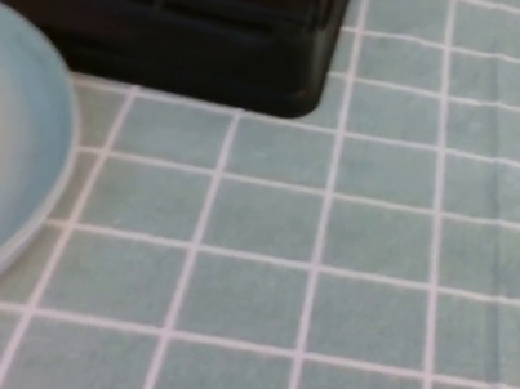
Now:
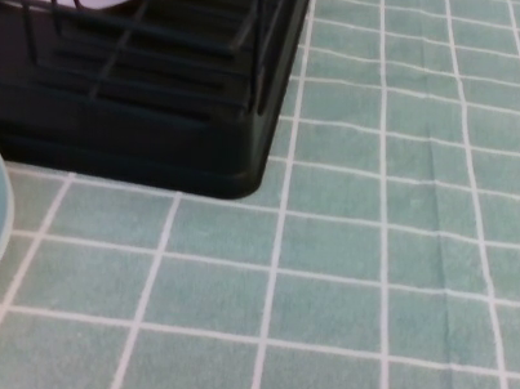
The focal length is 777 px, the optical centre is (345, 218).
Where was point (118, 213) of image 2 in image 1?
[178, 130]
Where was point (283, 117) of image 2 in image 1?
[346, 29]
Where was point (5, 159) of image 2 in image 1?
[72, 70]
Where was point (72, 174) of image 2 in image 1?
[136, 88]
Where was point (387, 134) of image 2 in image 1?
[452, 49]
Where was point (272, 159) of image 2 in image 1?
[333, 75]
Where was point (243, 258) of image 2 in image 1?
[298, 181]
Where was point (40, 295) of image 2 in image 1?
[104, 214]
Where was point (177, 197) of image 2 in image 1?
[237, 115]
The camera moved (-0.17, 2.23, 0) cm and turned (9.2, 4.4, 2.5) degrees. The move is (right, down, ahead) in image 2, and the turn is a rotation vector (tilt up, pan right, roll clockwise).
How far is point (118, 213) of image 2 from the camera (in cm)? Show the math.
Match in image 1: (178, 130)
Lens distortion: small
Without the rotation = (178, 130) rotated by (-9.2, -4.4, -2.5) degrees = (114, 263)
Parallax in y = 263 − 213 = 50 px
Pixels from centre = 263 − 218 = 45 px
Depth = (focal length × move down − pixels from centre × move ahead) / parallax = (777 × 2.23 − 45 × 0) / 50 = (1732.71 − 0) / 50 = 1732.71 / 50 = 34.7 cm
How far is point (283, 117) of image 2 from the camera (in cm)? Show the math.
Match in image 1: (346, 29)
Lens distortion: small
Without the rotation = (346, 29) rotated by (-9.2, -4.4, -2.5) degrees = (281, 158)
Parallax in y = 158 − 117 = 41 px
Pixels from centre = 158 − 218 = -60 px
Depth = (focal length × move down − pixels from centre × move ahead) / parallax = (777 × 2.23 − (-60) × 0) / 41 = (1732.71 − 0) / 41 = 1732.71 / 41 = 42.3 cm
